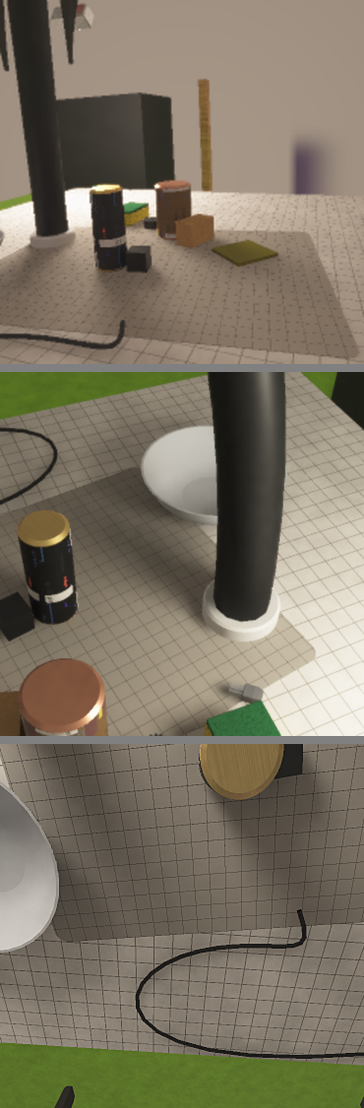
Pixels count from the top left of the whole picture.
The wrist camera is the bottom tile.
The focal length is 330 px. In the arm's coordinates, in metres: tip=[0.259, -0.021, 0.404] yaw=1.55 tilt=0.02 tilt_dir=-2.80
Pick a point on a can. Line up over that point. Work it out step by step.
Can: pixel (240, 762)
Going straight down, the gripper lands at: (202, 870)
Error right in the picture ~ 0.018 m
Error up in the picture ~ 0.100 m
Picture right, in the arm's axes = (cos(yaw), sin(yaw)) = (cos(1.55), sin(1.55)) = (0.021, 1.000)
Picture up, in the arm's axes = (-sin(yaw), cos(yaw)) = (-1.000, 0.021)
Move = error right * picture right + error up * picture up = 0.018 * (0.021, 1.000) + 0.100 * (-1.000, 0.021) = (-0.100, 0.020) m
Target = tip + move = (0.259, -0.021) + (-0.100, 0.020) = (0.159, -0.001) m
Length of the move = sqrt((-0.100)**2 + 0.020**2) = 0.102 m
Lined up to begin with (within 0.02 m)? 0.102 >= 0.02, so no
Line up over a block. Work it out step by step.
Block: pixel (291, 756)
Going straight down, the gripper lands at: (202, 870)
Error right in the picture ~ 0.075 m
Error up in the picture ~ 0.109 m
Picture right, in the arm's axes = (cos(yaw), sin(yaw)) = (cos(1.55), sin(1.55)) = (0.021, 1.000)
Picture up, in the arm's axes = (-sin(yaw), cos(yaw)) = (-1.000, 0.021)
Move = error right * picture right + error up * picture up = 0.075 * (0.021, 1.000) + 0.109 * (-1.000, 0.021) = (-0.107, 0.077) m
Target = tip + move = (0.259, -0.021) + (-0.107, 0.077) = (0.152, 0.056) m
Length of the move = sqrt((-0.107)**2 + 0.077**2) = 0.132 m
Lined up to begin with (within 0.02 m)? 0.132 >= 0.02, so no
